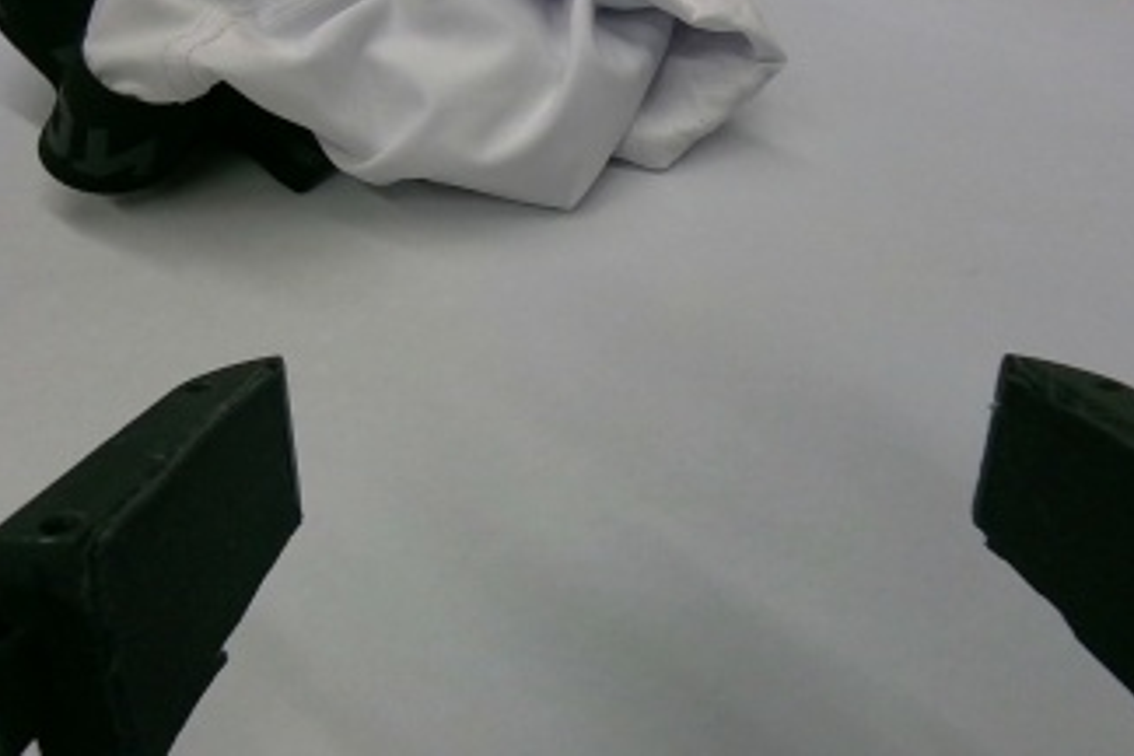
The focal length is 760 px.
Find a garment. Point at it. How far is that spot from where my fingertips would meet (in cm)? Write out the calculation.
Where the fingertips would meet: pixel (629, 379), depth ~ 11.2 cm
Garment: pixel (463, 61), depth ~ 18.7 cm
Ahead = object depth - fingertip depth = 18.7 - 11.2 = 7.5 cm
Right of the fingertips ~ -3.5 cm
Down from the fingertips ~ -7.4 cm
Straight-line distance = sqrt(ahead**2 + right**2 + down**2) = sqrt(7.5**2 + (-3.5)**2 + (-7.4)**2) = 11.1 cm
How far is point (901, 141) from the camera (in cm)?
23.1
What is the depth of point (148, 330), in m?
0.171
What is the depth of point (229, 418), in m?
0.075
